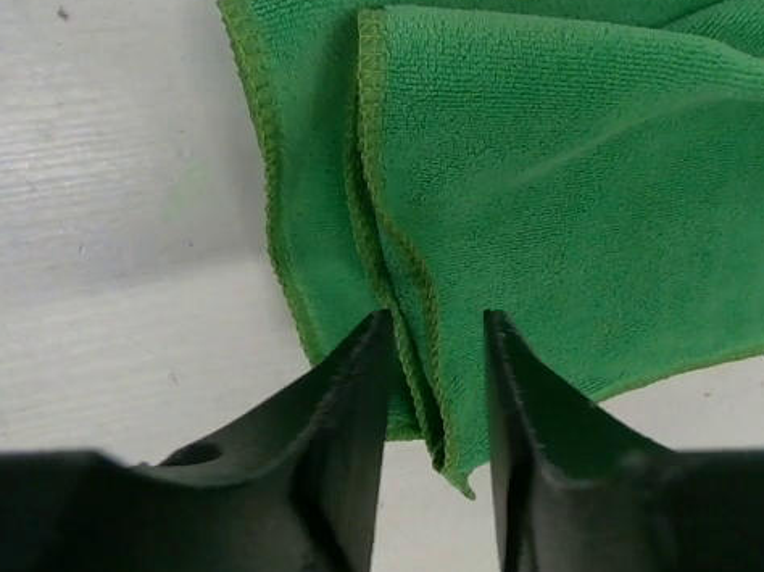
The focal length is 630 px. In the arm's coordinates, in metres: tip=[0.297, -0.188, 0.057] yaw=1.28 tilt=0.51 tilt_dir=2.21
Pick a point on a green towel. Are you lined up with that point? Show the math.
Green towel: pixel (680, 142)
Going straight down, the gripper lands at: (414, 267)
Gap right in the picture ~ 0.086 m
Gap up in the picture ~ 0.025 m
Picture right, in the arm's axes = (cos(yaw), sin(yaw)) = (cos(1.28), sin(1.28)) = (0.287, 0.958)
Picture up, in the arm's axes = (-sin(yaw), cos(yaw)) = (-0.958, 0.287)
Move = gap right * picture right + gap up * picture up = 0.086 * (0.287, 0.958) + 0.025 * (-0.958, 0.287) = (0.001, 0.090) m
Goal = tip + move = (0.297, -0.188) + (0.001, 0.090) = (0.298, -0.098) m
Distance to move = sqrt(0.001**2 + 0.090**2) = 0.090 m
Lined up (within 0.02 m)? 0.090 >= 0.02, so no
